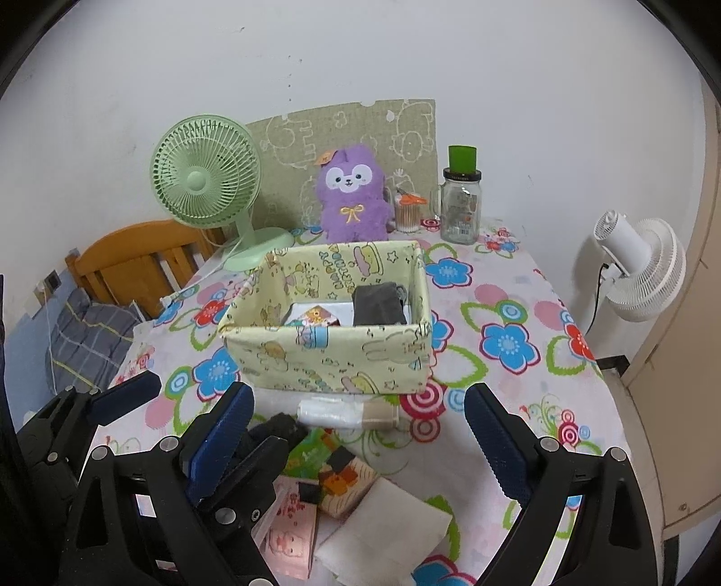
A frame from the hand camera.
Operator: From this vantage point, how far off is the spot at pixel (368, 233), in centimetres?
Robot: about 50.9cm
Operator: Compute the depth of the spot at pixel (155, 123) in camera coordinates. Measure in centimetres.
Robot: about 46.2cm
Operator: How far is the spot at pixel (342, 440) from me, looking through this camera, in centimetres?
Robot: about 24.2cm
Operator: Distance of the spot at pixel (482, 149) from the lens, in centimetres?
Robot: about 49.3cm
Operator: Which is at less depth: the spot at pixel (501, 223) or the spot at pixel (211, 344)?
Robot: the spot at pixel (211, 344)
